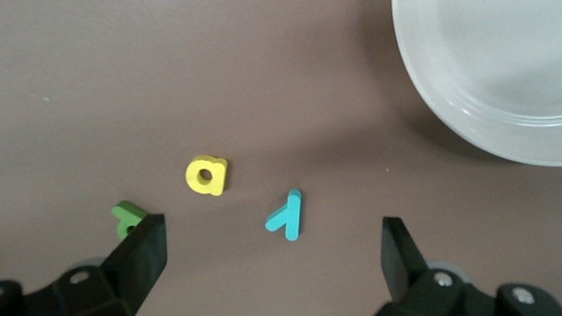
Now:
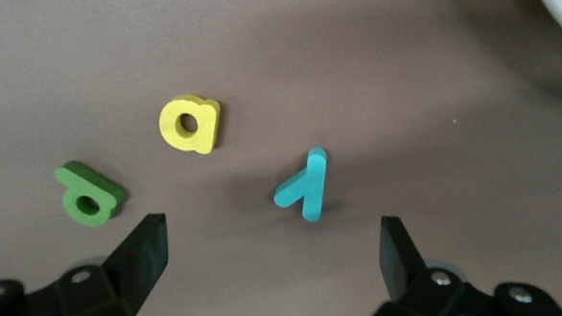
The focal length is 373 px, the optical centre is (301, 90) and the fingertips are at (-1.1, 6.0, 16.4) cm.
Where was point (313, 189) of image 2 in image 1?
[292, 218]
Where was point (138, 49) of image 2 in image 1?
[171, 125]
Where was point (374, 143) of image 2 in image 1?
[333, 185]
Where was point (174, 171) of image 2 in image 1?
[194, 208]
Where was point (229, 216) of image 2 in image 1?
[233, 239]
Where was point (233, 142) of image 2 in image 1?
[237, 187]
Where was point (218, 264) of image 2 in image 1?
[224, 274]
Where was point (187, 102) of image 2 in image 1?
[205, 162]
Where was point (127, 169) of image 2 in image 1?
[162, 206]
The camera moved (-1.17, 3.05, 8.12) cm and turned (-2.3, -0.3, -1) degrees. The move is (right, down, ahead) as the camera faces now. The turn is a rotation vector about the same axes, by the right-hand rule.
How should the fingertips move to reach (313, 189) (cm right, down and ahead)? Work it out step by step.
Same point in image 1: (292, 218)
Lens distortion: small
Without the rotation = (292, 218) rotated by (2.3, 0.3, 1) degrees = (292, 201)
Parallax in x = 292 − 313 = -21 px
Pixels from centre = 292 − 301 = -9 px
Depth = (focal length × move right − pixels from centre × move ahead) / parallax = (373 × (-1.17) − (-9) × 8.12) / (-21) = (-436.41 − (-73.08)) / (-21) = -363.33 / (-21) = 17.3 cm
Right of the camera = (x − centre x) × depth / focal length = (313 − 301) × 17.3 / 373 = 0.6 cm
Down from the camera = (y − centre y) × depth / focal length = (189 − 90) × 17.3 / 373 = 4.6 cm
From the fingertips = (right, down, depth) − fingertips = (0.6, 4.6, 17.3) − (-1.1, 6.0, 16.4) = (1.7, -1.4, 0.9) cm
Between the fingers? maybe
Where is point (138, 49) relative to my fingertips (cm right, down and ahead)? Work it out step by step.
Same point in image 1: (171, 125)
Lens distortion: small
Without the rotation = (171, 125) rotated by (2.3, 0.3, 1) degrees = (173, 108)
Parallax in y = 108 − 49 = 59 px
Pixels from centre = 108 − 90 = 18 px
Depth = (focal length × move down − pixels from centre × move ahead) / parallax = (373 × 3.05 − 18 × 8.12) / 59 = (1137.65 − 146.16) / 59 = 991.49 / 59 = 16.8 cm
Right of the camera = (x − centre x) × depth / focal length = (138 − 301) × 16.8 / 373 = -7.3 cm
Down from the camera = (y − centre y) × depth / focal length = (49 − 90) × 16.8 / 373 = -1.8 cm
From the fingertips = (right, down, depth) − fingertips = (-7.3, -1.8, 16.8) − (-1.1, 6.0, 16.4) = (-6.2, -7.8, 0.4) cm
Between the fingers? no
